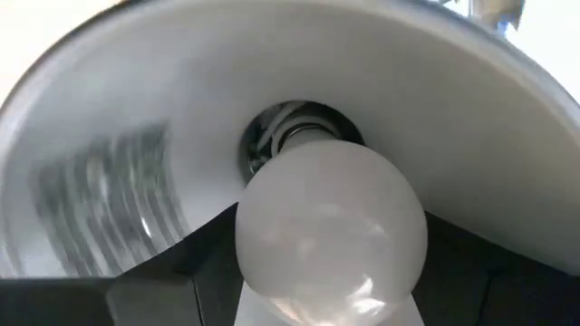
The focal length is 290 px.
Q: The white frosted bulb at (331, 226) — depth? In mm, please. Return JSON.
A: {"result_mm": 69}
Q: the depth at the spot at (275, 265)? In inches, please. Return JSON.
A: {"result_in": 2.8}
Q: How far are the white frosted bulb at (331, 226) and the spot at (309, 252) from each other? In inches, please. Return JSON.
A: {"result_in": 0.3}
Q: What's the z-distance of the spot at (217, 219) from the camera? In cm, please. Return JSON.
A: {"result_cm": 8.8}
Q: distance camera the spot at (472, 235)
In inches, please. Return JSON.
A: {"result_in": 2.9}
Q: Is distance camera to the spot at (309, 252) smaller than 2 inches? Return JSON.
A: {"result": false}
